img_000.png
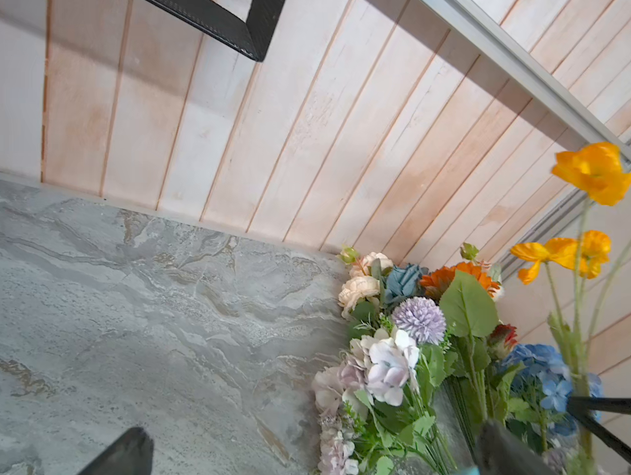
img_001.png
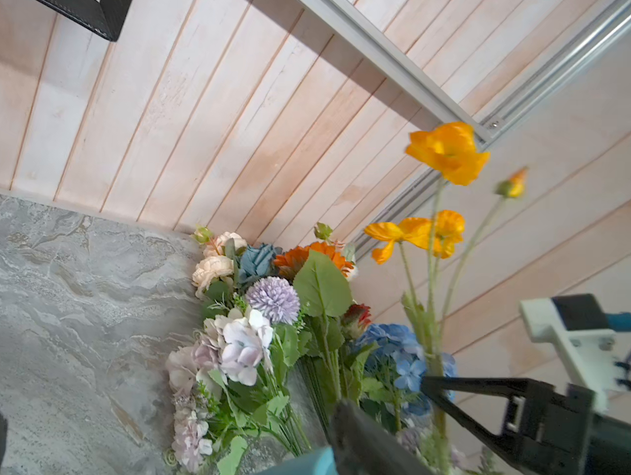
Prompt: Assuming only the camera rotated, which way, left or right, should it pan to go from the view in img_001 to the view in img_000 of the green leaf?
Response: left

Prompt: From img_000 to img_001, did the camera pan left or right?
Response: right

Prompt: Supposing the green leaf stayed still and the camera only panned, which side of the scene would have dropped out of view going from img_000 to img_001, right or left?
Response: left

